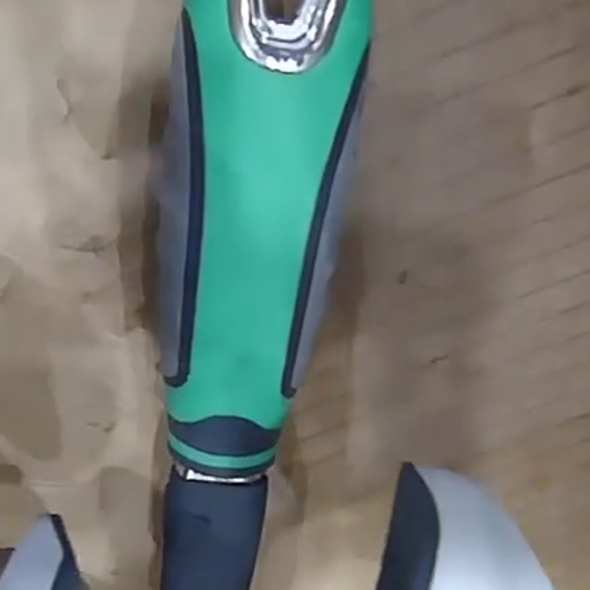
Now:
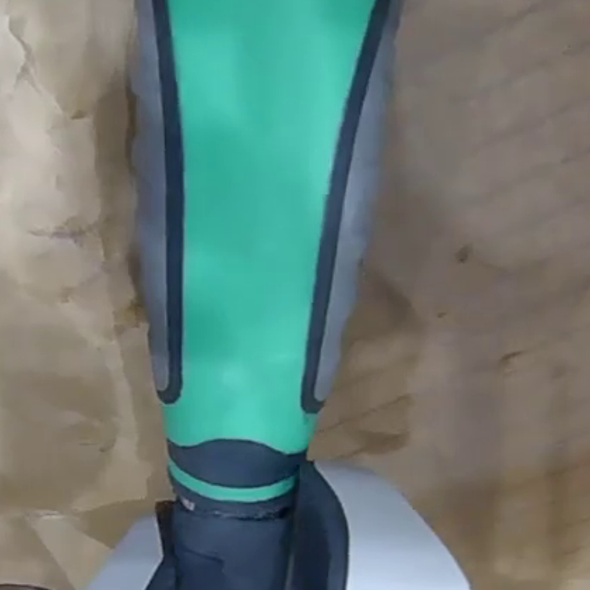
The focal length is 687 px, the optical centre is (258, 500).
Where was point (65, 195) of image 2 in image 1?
[91, 217]
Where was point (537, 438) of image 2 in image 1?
[459, 425]
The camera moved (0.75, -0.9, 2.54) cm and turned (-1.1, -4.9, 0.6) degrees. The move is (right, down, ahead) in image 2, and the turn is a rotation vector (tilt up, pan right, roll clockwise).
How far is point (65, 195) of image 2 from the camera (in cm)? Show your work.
Match in image 1: (91, 217)
Lens distortion: too large to triangulate
Depth by eye: about 9.7 cm
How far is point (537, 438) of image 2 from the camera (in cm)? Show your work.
Match in image 1: (459, 425)
Lens distortion: small
Corrected for the turn = (459, 425) rotated by (1.1, 4.9, -0.6) degrees = (524, 407)
Parallax in y = 407 - 438 = -31 px
Pixels from centre = 407 - 500 = -93 px
Depth = (focal length * move down - pixels from centre * move ahead) / parallax = (687 * (-0.9) - (-93) * 2.54) / (-31) = (-618.3 - (-236.22)) / (-31) = -382.08 / (-31) = 12.3 cm
